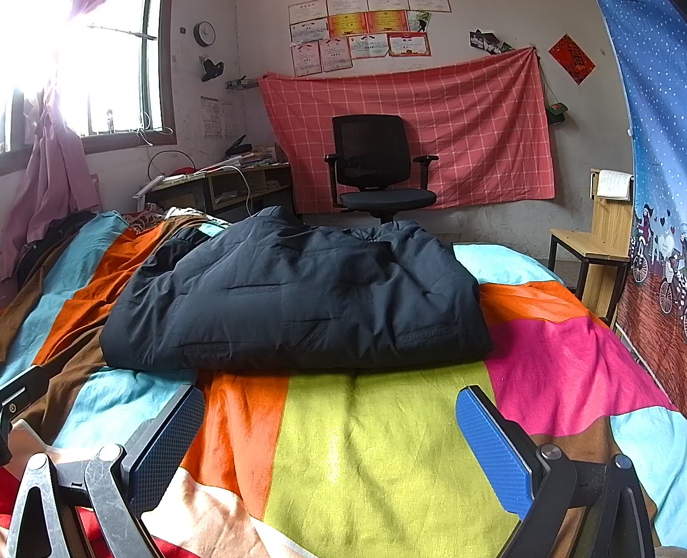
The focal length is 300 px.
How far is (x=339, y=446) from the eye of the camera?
0.750 ft

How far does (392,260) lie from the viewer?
15.30 inches

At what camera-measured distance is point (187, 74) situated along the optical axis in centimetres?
121.4

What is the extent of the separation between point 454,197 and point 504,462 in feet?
6.36

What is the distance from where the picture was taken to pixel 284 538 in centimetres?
15.6

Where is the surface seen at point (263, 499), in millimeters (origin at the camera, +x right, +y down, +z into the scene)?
(-62, 174, 187)

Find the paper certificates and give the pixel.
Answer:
[360,28]

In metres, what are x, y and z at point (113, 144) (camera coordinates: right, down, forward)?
(-0.899, -0.559, 0.856)

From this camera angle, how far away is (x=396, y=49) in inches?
60.00

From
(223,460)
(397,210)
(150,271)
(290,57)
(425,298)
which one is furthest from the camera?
(290,57)

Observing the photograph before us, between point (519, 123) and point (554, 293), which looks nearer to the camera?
point (554, 293)

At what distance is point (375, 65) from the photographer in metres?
1.59

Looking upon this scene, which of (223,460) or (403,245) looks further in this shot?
(403,245)

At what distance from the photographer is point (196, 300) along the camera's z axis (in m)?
0.32

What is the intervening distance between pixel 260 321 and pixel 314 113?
70.76 inches

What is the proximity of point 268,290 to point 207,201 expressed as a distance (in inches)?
33.99

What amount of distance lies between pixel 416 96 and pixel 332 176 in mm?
792

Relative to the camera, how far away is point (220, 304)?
30.4 centimetres
